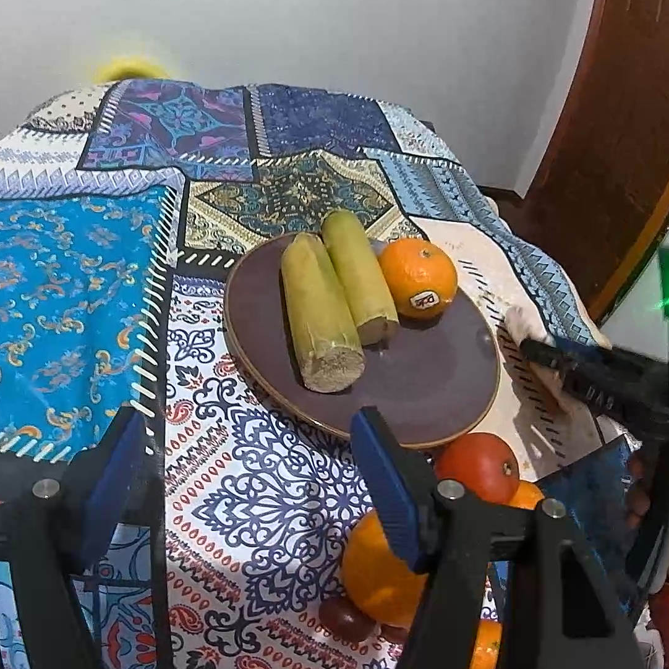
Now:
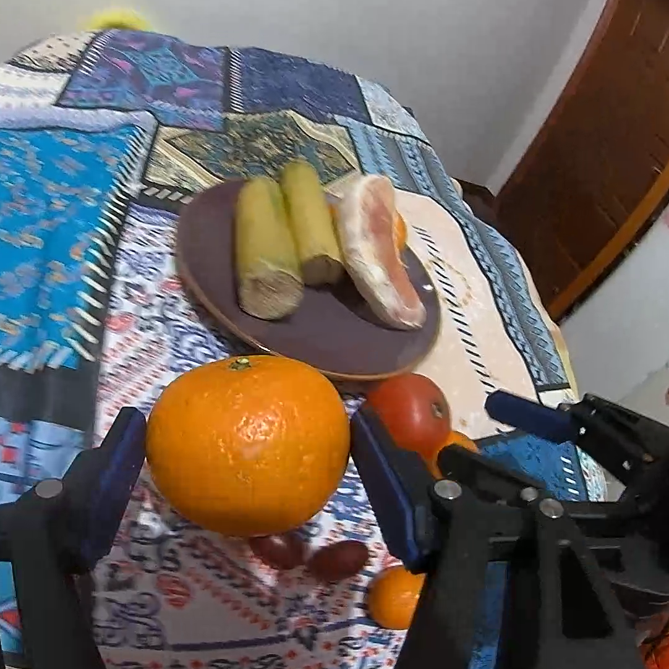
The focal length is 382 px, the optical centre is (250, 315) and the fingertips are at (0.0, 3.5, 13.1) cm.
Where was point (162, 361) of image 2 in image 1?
[226, 449]
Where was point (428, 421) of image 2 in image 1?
[500, 481]
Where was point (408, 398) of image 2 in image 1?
[479, 463]
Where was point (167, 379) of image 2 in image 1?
[233, 468]
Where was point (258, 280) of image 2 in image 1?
[321, 359]
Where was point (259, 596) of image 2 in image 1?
[336, 666]
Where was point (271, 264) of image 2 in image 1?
[333, 341]
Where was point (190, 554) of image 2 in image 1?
[268, 636]
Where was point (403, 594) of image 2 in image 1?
[488, 648]
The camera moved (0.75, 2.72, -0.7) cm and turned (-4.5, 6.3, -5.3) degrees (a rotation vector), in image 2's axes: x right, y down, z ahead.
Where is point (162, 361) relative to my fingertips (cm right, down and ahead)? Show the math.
In image 1: (226, 449)
Lens distortion: too large to triangulate
Depth by eye ≈ 19.4 cm
Right of the camera = (x − centre x) × depth / focal length = (162 − 250) × 19.4 / 382 = -4.5 cm
Down from the camera = (y − centre y) × depth / focal length = (361 − 315) × 19.4 / 382 = 2.3 cm
From the fingertips = (right, down, depth) − fingertips = (-4.5, 2.3, 19.4) − (0.0, 3.5, 13.1) = (-4.5, -1.2, 6.3) cm
Would closing now pinch that exact spot? no
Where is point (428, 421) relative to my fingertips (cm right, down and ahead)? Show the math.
In image 1: (500, 481)
Lens distortion: too large to triangulate
Depth by eye ≈ 16.4 cm
Right of the camera ≈ 8.6 cm
Down from the camera ≈ 5.1 cm
From the fingertips = (right, down, depth) − fingertips = (8.6, 5.1, 16.4) − (0.0, 3.5, 13.1) = (8.6, 1.6, 3.3) cm
Would closing now pinch that exact spot? no
